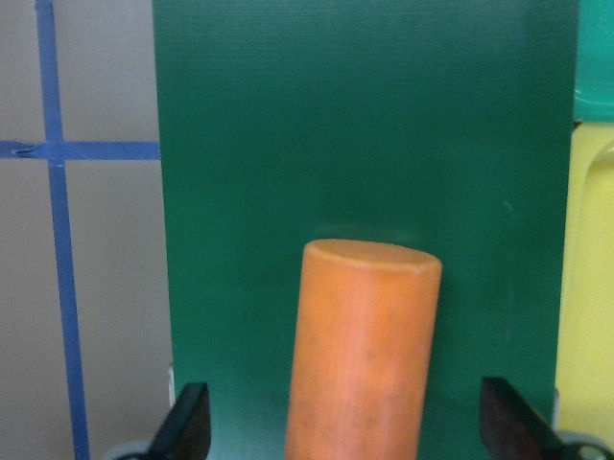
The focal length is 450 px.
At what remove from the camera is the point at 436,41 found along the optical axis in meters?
0.156

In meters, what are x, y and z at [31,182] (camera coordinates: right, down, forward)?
(-0.157, -0.027, 0.252)

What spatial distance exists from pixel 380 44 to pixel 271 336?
0.116 meters

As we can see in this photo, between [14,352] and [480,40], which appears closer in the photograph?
[480,40]

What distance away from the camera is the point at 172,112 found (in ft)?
0.543

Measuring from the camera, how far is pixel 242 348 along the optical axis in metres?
0.176

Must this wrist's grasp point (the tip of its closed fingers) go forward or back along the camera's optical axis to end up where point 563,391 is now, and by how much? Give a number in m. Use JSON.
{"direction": "forward", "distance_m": 0.077}

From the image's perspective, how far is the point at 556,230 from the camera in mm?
160

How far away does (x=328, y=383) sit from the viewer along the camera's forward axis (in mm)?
141

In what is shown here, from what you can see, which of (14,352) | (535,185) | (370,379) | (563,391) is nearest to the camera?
(370,379)

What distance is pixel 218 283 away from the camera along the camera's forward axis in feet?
0.569

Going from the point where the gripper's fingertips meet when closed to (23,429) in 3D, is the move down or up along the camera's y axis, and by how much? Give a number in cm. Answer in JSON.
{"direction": "down", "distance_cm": 6.7}

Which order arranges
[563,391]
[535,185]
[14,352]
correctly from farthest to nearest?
[14,352]
[563,391]
[535,185]

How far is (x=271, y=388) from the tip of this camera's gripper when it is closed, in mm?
32

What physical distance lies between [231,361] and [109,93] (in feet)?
0.528

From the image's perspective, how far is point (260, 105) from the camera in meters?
0.163

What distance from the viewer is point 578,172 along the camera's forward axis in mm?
195

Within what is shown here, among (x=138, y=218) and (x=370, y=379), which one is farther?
(x=138, y=218)

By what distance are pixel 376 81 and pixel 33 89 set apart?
197 mm

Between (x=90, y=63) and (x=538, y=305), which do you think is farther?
(x=90, y=63)

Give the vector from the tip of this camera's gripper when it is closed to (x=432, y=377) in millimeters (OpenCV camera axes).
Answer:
(36, -1, 12)

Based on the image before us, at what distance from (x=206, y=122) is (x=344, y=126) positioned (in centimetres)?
5.1

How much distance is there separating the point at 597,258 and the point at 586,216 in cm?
2.3

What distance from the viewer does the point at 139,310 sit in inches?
10.11

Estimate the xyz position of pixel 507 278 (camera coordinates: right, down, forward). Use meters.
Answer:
(0.073, 0.018, 0.164)

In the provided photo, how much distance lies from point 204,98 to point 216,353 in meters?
0.098

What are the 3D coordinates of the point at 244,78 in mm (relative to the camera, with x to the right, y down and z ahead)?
(-24, -55, 162)
